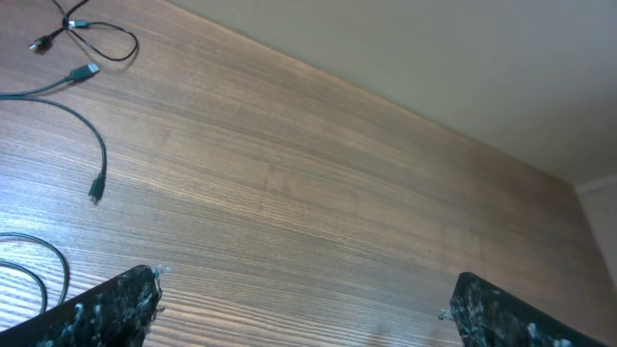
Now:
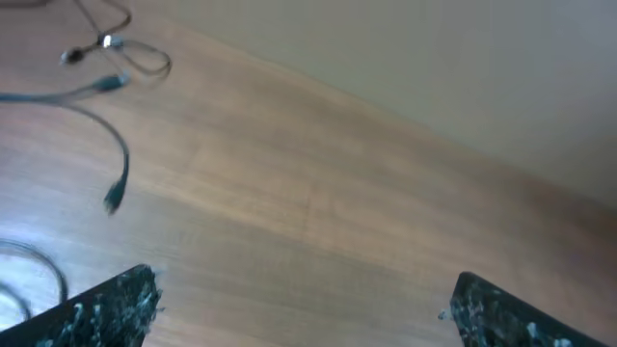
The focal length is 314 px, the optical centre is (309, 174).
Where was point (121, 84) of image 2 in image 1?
[92, 74]
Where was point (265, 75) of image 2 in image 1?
[233, 49]
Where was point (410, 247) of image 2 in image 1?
[351, 220]
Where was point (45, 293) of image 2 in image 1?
[53, 269]
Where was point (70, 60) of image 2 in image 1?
[40, 49]
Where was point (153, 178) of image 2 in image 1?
[129, 169]
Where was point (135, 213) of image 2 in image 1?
[115, 202]
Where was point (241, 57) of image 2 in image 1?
[210, 28]
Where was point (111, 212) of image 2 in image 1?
[95, 203]
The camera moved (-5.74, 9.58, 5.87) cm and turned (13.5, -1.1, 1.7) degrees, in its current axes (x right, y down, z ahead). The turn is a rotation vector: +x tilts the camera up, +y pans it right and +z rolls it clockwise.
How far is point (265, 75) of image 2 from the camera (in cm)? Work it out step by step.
Same point in image 1: (233, 49)
Lens distortion: small
Without the rotation = (233, 49) rotated by (-13.5, 1.1, -1.7) degrees = (241, 131)
Parallax in y = 131 - 75 = 56 px
Pixels from centre = 131 - 174 = -43 px
Depth = (focal length · move down - pixels from centre · move ahead) / parallax = (314 · 9.58 - (-43) · 5.87) / 56 = (3008.12 - (-252.41)) / 56 = 3260.53 / 56 = 58.2 cm
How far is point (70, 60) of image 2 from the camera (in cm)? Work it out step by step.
Same point in image 1: (40, 49)
Lens distortion: small
Without the rotation = (40, 49) rotated by (-13.5, 1.1, -1.7) degrees = (63, 137)
Parallax in y = 137 - 60 = 77 px
Pixels from centre = 137 - 174 = -37 px
Depth = (focal length · move down - pixels from centre · move ahead) / parallax = (314 · 9.58 - (-37) · 5.87) / 77 = (3008.12 - (-217.19)) / 77 = 3225.31 / 77 = 41.9 cm
